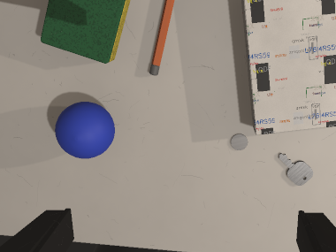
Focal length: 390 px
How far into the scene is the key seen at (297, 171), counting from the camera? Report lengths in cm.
It's about 41.8 cm away.
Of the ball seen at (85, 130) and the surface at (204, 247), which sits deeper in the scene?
Probably the surface at (204, 247).
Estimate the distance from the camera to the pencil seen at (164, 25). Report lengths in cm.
Maybe 38.8 cm.
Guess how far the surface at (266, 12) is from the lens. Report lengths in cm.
Looks like 35.1 cm.
